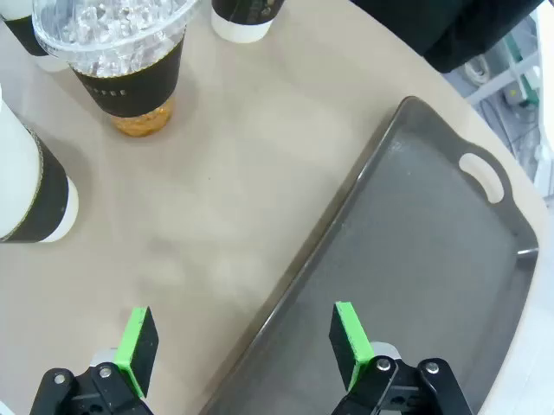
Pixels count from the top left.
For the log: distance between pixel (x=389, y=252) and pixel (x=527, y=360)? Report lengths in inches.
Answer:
13.5 inches
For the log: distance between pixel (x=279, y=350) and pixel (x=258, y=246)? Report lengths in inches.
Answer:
3.5 inches
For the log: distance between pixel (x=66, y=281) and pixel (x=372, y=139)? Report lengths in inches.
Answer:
12.2 inches
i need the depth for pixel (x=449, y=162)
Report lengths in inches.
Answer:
12.7 inches
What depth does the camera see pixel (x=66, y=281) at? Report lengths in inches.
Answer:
8.2 inches
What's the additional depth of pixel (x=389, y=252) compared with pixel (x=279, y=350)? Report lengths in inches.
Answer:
1.6 inches
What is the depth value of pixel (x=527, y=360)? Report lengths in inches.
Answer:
13.2 inches
